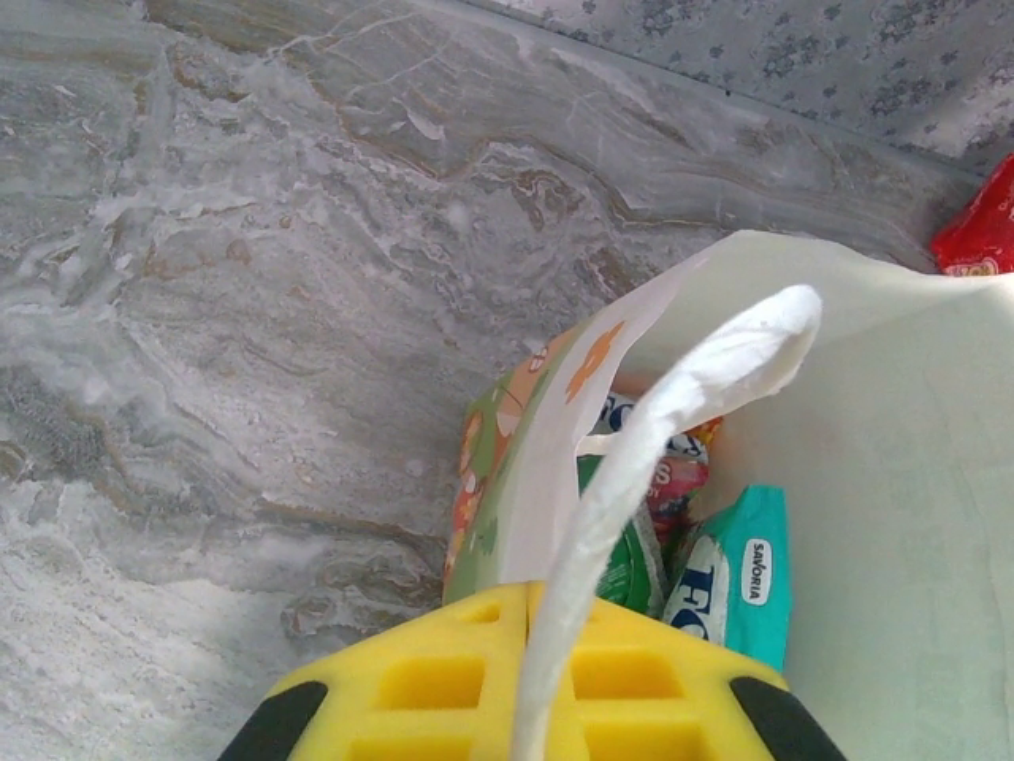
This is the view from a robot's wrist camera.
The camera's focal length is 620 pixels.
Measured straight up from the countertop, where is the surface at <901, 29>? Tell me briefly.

Measured up from the countertop, the surface at <901, 29> is at 8.7 centimeters.

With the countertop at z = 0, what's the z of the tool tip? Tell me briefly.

To bring its tips level with the countertop, the hand must descend 28.0 centimeters.

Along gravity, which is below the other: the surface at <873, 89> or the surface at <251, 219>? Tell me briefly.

Of the surface at <873, 89> and the surface at <251, 219>, the surface at <251, 219> is lower.

